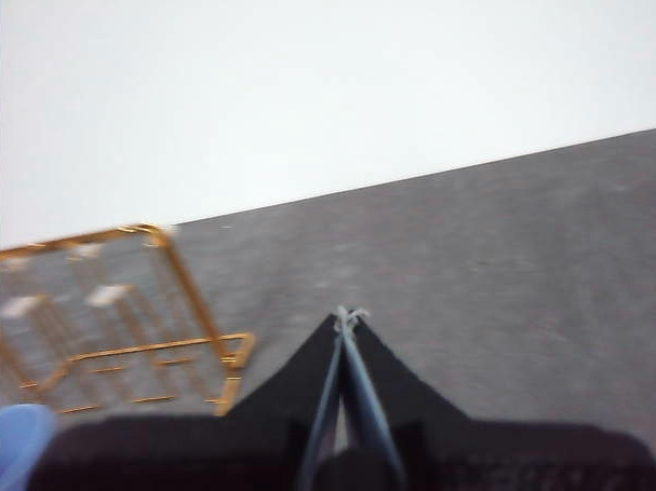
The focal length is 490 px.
Please say if the blue cup seen at (23, 426) is on the left or right of the tool.
Answer:
Left
After going 22 cm forward, am I still short of the blue cup seen at (23, 426)? True or false?
Answer:
False
